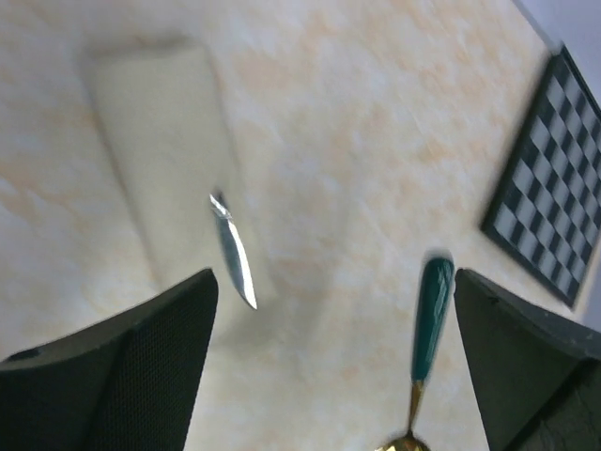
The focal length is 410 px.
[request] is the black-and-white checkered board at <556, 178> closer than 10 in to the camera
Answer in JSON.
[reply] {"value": false}
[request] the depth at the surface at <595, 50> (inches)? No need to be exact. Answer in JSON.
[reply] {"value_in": 23}
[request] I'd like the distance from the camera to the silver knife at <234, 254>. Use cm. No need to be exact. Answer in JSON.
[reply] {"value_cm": 37}
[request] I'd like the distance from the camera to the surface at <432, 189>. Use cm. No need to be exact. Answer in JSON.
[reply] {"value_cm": 49}
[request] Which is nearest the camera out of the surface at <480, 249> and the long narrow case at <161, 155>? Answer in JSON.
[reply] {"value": "long narrow case at <161, 155>"}
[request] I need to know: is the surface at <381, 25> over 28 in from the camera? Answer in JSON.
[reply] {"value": false}
